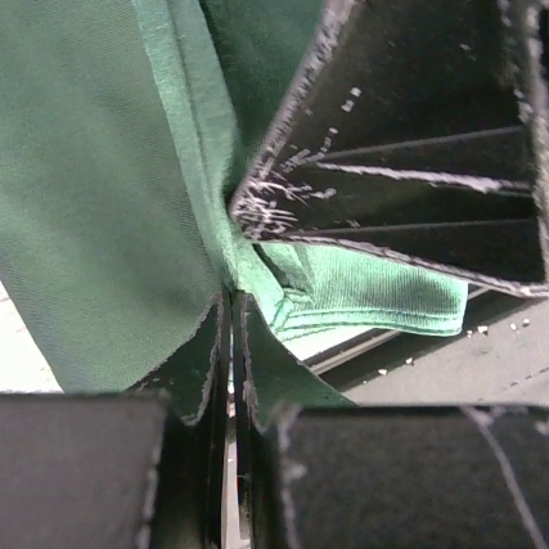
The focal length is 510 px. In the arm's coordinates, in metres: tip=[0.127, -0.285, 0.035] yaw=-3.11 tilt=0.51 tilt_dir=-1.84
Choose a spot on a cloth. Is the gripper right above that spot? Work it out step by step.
Cloth: at (86, 84)
Where the gripper would land: (227, 288)
Offset right in the image ≈ -0.036 m
Offset up in the image ≈ 0.062 m
Image right, in the arm's axes = (cos(yaw), sin(yaw)) = (cos(-3.11), sin(-3.11)) = (-1.000, -0.032)
Image up, in the arm's axes = (-sin(yaw), cos(yaw)) = (0.032, -1.000)
Move = offset right × image right + offset up × image up = -0.036 × (-1.000, -0.032) + 0.062 × (0.032, -1.000) = (0.038, -0.061) m
Goal = tip + move = (0.127, -0.285) + (0.038, -0.061) = (0.165, -0.346) m
Length of the move = √(0.038² + (-0.061)²) = 0.072 m
Lined up (within 0.02 m)? 0.072 ≥ 0.02, so no
